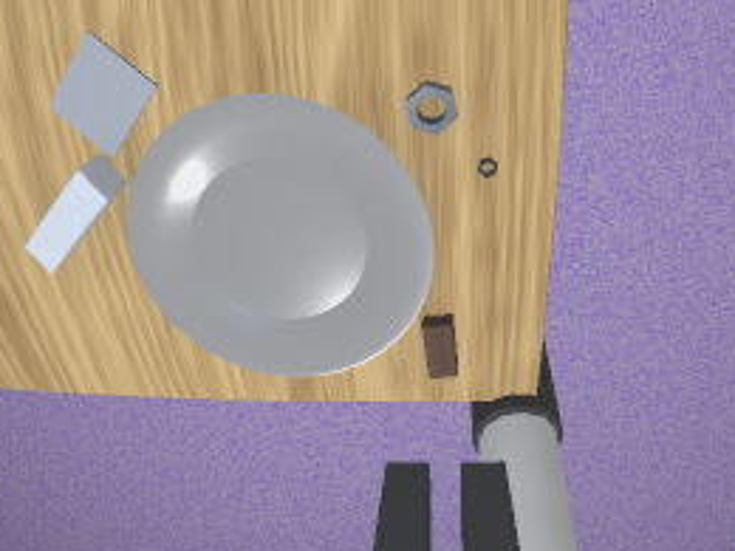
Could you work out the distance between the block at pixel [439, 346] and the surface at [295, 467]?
About 149.9 centimeters.
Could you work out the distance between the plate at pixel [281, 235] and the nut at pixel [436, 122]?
About 15.5 centimeters.
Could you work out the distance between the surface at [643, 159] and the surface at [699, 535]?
About 165.7 centimeters.
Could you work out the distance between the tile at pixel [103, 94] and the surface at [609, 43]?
About 99.2 centimeters.
